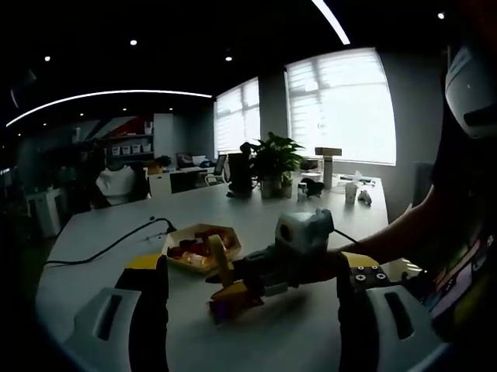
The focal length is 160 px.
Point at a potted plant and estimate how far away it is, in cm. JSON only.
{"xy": [276, 158], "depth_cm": 88.7}
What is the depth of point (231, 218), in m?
0.61
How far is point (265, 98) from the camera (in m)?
2.73
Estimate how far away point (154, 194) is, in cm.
238.9
